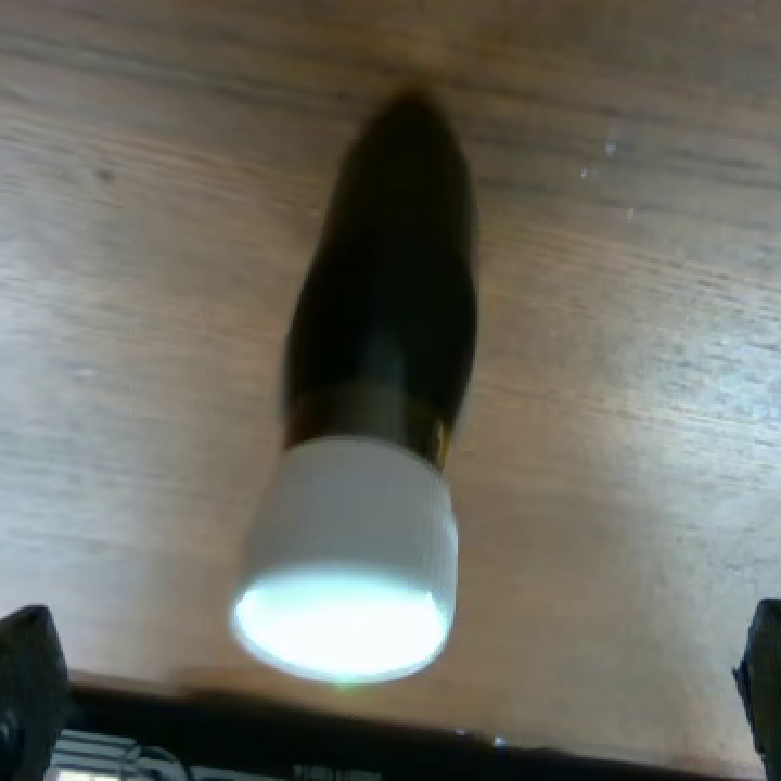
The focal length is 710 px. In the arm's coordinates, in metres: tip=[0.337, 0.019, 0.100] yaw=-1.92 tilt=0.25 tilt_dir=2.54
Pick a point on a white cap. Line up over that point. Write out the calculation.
White cap: at (343, 610)
Spot straight below the gripper: (402, 642)
Error right in the image ≈ -0.008 m
Error up in the image ≈ 0.009 m
Image right, in the arm's axes = (cos(yaw), sin(yaw)) = (cos(-1.92), sin(-1.92)) = (-0.342, -0.940)
Image up, in the arm's axes = (-sin(yaw), cos(yaw)) = (0.940, -0.342)
Move = error right · image right + error up · image up = -0.008 · (-0.342, -0.940) + 0.009 · (0.940, -0.342) = (0.011, 0.004) m
Target = tip + move = (0.337, 0.019) + (0.011, 0.004) = (0.348, 0.023) m
Length of the move = √(0.011² + 0.004²) = 0.012 m
Lined up already (within 0.02 m)? 0.012 < 0.02, so yes
